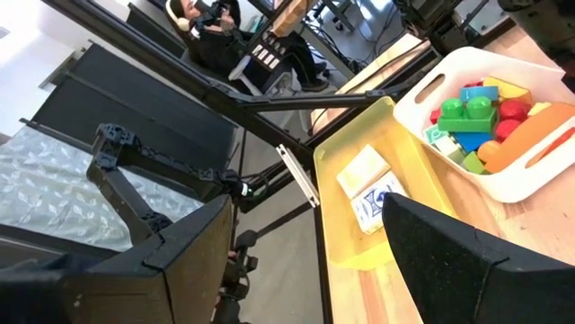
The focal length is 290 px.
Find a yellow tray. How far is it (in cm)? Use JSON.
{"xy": [392, 135], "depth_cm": 53.7}
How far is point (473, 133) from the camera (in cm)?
38.5
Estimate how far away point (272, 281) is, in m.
1.932
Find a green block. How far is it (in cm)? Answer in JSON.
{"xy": [472, 120], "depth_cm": 37.9}
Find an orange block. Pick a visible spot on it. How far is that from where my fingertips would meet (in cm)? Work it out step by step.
Where the fingertips would meet: at (314, 209), depth: about 10.9 cm
Orange block: at (542, 122), depth: about 29.6 cm
Ahead = object depth - fingertip depth = 29.6 - 10.9 = 18.7 cm
Right of the fingertips: about 25.2 cm
Down from the fingertips: about -5.6 cm
Total distance = sqrt(ahead^2 + right^2 + down^2) = sqrt(18.7^2 + 25.2^2 + (-5.6)^2) = 31.9 cm
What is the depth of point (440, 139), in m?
0.424
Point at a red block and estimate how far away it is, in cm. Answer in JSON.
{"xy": [501, 130], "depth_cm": 35.8}
